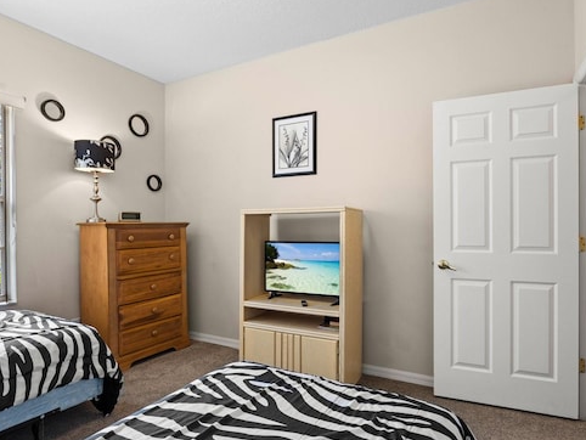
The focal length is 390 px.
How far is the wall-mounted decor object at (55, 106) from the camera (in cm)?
321.7
